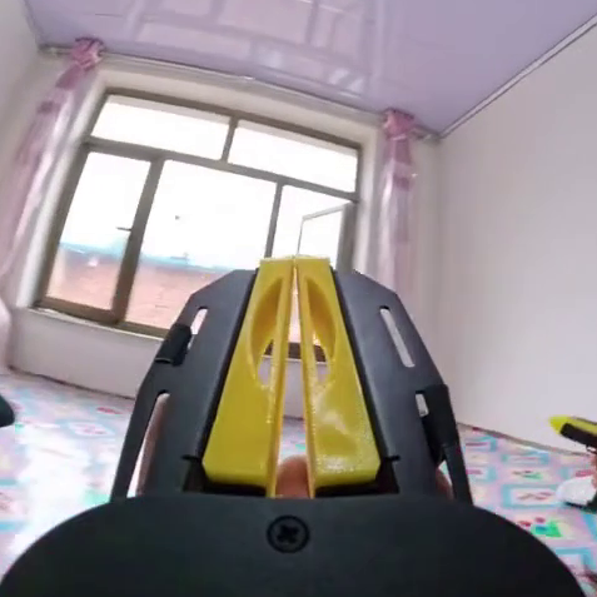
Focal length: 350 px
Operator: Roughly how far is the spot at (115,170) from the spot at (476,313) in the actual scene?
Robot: Approximately 278.8 centimetres
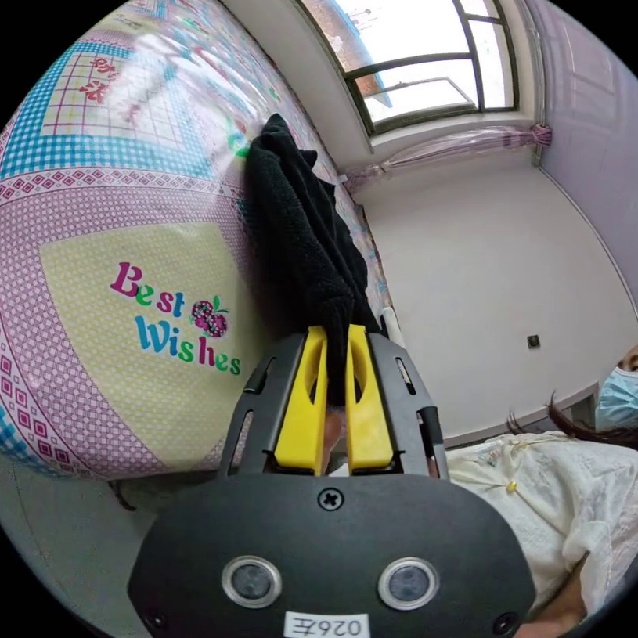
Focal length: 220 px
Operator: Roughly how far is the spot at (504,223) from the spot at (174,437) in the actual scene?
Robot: Approximately 242.8 centimetres
